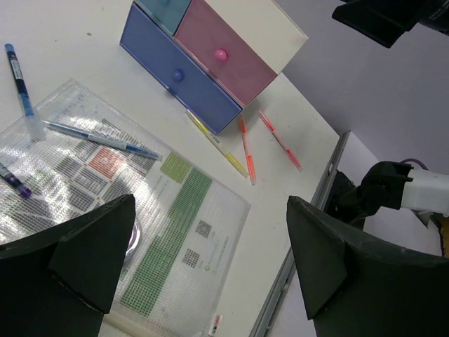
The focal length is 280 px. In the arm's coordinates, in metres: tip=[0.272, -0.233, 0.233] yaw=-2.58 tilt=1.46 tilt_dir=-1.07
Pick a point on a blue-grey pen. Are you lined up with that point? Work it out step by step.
Blue-grey pen: at (72, 131)
Spot straight below the gripper: (114, 273)
Error right in the image ≈ -0.088 m
Error up in the image ≈ 0.159 m
Image right, in the arm's axes = (cos(yaw), sin(yaw)) = (cos(-2.58), sin(-2.58)) = (-0.846, -0.533)
Image up, in the arm's axes = (-sin(yaw), cos(yaw)) = (0.533, -0.846)
Move = error right × image right + error up × image up = -0.088 × (-0.846, -0.533) + 0.159 × (0.533, -0.846) = (0.159, -0.088) m
Goal = tip + move = (0.272, -0.233) + (0.159, -0.088) = (0.431, -0.321) m
Length of the move = √(0.159² + (-0.088)²) = 0.182 m
Lined up (within 0.02 m)? 0.182 ≥ 0.02, so no
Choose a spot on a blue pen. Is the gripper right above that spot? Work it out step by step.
Blue pen: at (33, 121)
Spot straight below the gripper: (114, 273)
Error right in the image ≈ -0.132 m
Error up in the image ≈ 0.160 m
Image right, in the arm's axes = (cos(yaw), sin(yaw)) = (cos(-2.58), sin(-2.58)) = (-0.846, -0.533)
Image up, in the arm's axes = (-sin(yaw), cos(yaw)) = (0.533, -0.846)
Move = error right × image right + error up × image up = -0.132 × (-0.846, -0.533) + 0.160 × (0.533, -0.846) = (0.197, -0.065) m
Goal = tip + move = (0.272, -0.233) + (0.197, -0.065) = (0.469, -0.298) m
Length of the move = √(0.197² + (-0.065)²) = 0.207 m
Lined up (within 0.02 m)? 0.207 ≥ 0.02, so no
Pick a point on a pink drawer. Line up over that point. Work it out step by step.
Pink drawer: at (205, 35)
Spot straight below the gripper: (114, 273)
Error right in the image ≈ 0.031 m
Error up in the image ≈ 0.299 m
Image right, in the arm's axes = (cos(yaw), sin(yaw)) = (cos(-2.58), sin(-2.58)) = (-0.846, -0.533)
Image up, in the arm's axes = (-sin(yaw), cos(yaw)) = (0.533, -0.846)
Move = error right × image right + error up × image up = 0.031 × (-0.846, -0.533) + 0.299 × (0.533, -0.846) = (0.133, -0.269) m
Goal = tip + move = (0.272, -0.233) + (0.133, -0.269) = (0.405, -0.502) m
Length of the move = √(0.133² + (-0.269)²) = 0.300 m
Lined up before moving (within 0.02 m)? 0.300 ≥ 0.02, so no
